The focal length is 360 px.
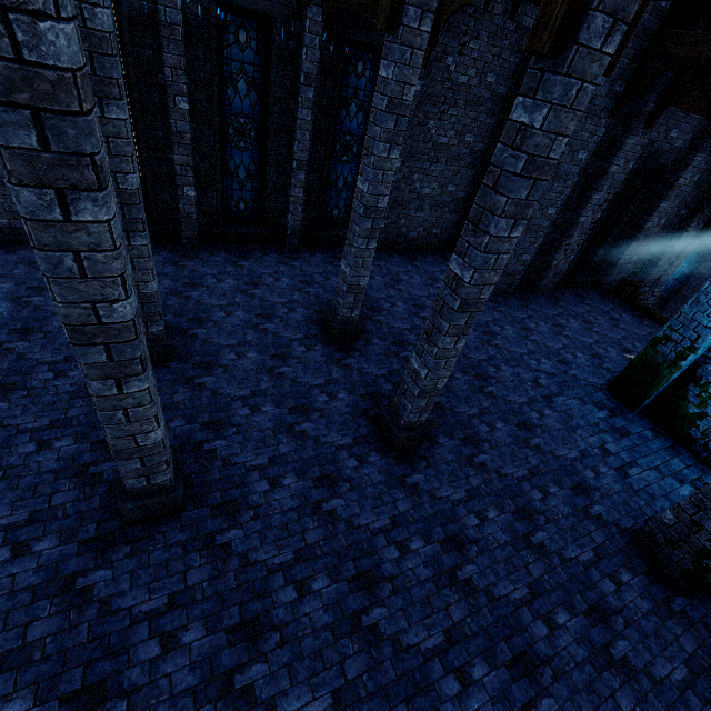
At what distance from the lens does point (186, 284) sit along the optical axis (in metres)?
8.88

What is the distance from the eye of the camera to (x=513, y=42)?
10.1m

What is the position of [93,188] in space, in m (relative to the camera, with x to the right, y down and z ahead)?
(-1.65, -1.06, 2.25)

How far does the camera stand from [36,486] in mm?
4738

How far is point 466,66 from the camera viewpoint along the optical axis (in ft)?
32.9

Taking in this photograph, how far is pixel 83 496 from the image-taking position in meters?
4.77

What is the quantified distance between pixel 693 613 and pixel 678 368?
4835 millimetres

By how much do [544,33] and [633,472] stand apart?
7798 mm

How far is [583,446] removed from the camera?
295 inches

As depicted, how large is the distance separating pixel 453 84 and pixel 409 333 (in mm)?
7425

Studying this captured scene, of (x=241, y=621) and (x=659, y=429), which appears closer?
(x=241, y=621)

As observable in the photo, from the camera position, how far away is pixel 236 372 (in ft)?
23.0

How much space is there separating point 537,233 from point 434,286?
3381 millimetres

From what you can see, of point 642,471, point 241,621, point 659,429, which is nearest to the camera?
point 241,621

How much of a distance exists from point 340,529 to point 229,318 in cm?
533

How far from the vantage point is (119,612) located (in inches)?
156

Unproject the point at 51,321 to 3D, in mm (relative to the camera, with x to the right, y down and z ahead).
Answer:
(-6000, -669, 7020)

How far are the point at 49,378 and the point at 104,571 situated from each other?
11.9 ft

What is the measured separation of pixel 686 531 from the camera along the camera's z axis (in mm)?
5336

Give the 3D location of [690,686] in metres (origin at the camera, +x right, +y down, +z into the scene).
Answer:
(4.30, 4.24, 4.56)

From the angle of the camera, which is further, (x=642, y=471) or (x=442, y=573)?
(x=642, y=471)

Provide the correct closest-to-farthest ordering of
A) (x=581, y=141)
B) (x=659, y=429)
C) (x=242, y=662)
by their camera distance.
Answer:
1. (x=242, y=662)
2. (x=659, y=429)
3. (x=581, y=141)

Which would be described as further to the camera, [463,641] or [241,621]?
[463,641]
